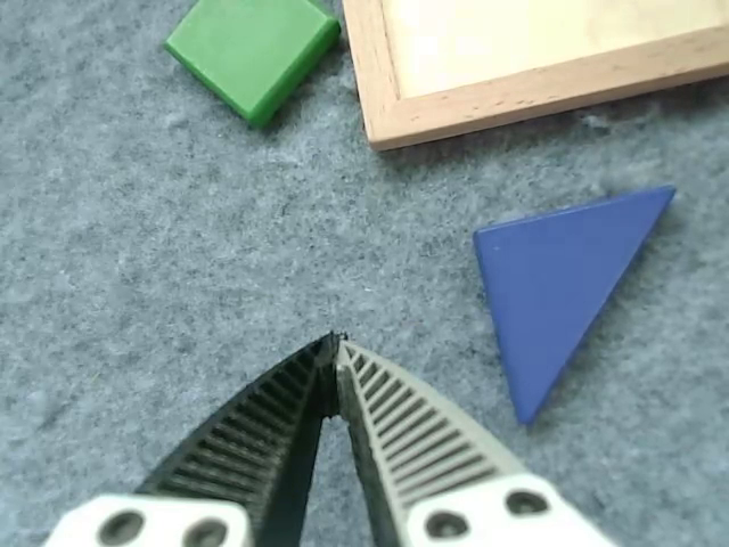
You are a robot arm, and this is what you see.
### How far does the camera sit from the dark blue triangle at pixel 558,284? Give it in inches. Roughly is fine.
5 in.

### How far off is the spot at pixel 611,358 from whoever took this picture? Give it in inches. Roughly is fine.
5 in.

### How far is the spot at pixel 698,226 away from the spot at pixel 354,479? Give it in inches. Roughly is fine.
4 in.

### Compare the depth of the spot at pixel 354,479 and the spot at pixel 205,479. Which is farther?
The spot at pixel 354,479.

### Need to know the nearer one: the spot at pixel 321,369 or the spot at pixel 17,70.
The spot at pixel 321,369.

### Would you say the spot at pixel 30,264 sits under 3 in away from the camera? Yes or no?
No.

